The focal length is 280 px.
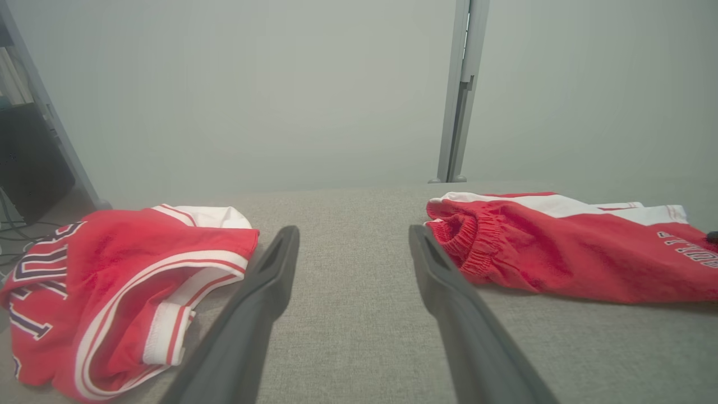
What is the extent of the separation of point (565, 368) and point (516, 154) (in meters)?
0.709

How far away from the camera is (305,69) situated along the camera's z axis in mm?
624

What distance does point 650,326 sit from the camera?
198 mm

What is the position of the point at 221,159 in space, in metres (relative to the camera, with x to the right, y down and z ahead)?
(-0.362, -0.148, 0.719)

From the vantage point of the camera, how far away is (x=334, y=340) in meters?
0.205

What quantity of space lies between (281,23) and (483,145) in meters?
0.572

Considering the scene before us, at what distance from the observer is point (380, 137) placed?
2.339 feet

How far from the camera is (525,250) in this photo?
0.229 m

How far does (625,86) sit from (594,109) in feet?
0.282

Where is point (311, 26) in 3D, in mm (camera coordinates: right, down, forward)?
(-103, -406, 581)

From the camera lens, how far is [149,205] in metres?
0.774

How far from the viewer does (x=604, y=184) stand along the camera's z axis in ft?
1.411

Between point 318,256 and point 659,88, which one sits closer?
point 318,256

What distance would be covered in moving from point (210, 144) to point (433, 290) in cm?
76.7

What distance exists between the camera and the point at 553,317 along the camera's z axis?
21.0 cm

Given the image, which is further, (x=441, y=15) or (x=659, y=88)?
(x=659, y=88)
